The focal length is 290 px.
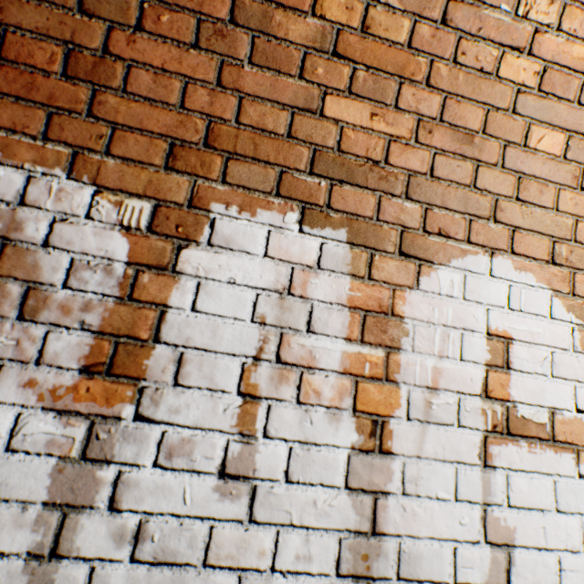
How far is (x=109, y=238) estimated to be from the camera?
0.76 m

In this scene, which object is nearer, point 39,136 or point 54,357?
point 54,357

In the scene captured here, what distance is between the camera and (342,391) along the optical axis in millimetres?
788

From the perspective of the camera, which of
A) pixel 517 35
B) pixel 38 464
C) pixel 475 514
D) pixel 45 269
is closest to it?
pixel 38 464

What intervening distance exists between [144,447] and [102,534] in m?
0.18

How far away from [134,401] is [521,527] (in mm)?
1077

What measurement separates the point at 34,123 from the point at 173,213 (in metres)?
0.42

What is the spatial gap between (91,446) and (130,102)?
89 centimetres

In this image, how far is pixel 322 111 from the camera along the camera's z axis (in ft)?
2.92

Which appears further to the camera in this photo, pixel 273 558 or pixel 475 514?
pixel 475 514

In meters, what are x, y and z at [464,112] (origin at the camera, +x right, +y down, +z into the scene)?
(0.56, -0.59, 0.95)

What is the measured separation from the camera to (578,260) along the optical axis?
992 millimetres

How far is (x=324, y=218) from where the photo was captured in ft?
2.83

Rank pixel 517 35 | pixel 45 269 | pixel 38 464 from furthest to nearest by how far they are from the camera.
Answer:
pixel 517 35 > pixel 45 269 > pixel 38 464

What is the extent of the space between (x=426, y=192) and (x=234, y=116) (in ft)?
2.07

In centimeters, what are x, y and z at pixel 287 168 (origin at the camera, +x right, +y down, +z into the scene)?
(-1, -37, 86)

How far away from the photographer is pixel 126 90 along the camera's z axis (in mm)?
810

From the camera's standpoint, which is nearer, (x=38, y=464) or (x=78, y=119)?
(x=38, y=464)

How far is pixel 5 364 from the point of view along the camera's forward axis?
2.19ft

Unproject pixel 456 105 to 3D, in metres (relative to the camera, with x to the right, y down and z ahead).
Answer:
(0.53, -0.61, 0.95)

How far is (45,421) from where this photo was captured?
0.66 m

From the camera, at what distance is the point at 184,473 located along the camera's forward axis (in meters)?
0.68

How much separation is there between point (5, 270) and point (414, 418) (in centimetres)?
111
